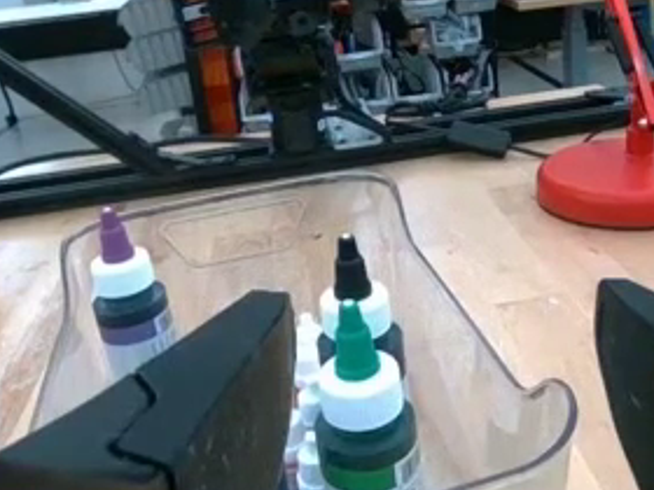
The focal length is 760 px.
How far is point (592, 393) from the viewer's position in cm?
38.7

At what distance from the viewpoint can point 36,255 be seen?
2.198 ft

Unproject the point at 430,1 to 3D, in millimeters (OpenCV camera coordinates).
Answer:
(284, -664, 1992)

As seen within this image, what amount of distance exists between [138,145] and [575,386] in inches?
20.26

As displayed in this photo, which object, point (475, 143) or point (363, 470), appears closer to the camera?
point (363, 470)

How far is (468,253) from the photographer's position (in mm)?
552

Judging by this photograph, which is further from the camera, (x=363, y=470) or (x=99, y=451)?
(x=363, y=470)

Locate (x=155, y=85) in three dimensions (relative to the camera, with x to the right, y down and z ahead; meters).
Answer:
(-0.628, -0.592, 2.785)

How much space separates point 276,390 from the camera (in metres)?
0.09

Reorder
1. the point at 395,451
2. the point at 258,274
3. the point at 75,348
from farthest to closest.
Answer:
the point at 258,274 → the point at 75,348 → the point at 395,451

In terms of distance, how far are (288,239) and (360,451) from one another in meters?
0.38

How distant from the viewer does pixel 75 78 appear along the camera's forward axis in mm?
3528

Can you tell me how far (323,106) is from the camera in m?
0.76

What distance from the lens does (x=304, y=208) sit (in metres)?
0.67

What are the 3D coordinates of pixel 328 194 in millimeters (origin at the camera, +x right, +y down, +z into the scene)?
(2, -46, 688)

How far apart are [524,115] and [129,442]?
0.78 m

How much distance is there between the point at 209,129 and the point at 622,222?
2.24 m

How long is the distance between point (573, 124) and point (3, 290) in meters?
0.55

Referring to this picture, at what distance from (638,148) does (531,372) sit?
0.903 ft

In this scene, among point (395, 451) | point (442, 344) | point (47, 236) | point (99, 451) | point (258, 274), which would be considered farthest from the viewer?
point (47, 236)

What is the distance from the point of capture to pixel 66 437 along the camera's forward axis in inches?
2.54

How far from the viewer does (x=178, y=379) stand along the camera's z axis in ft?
0.25

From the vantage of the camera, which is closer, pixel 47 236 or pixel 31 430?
pixel 31 430
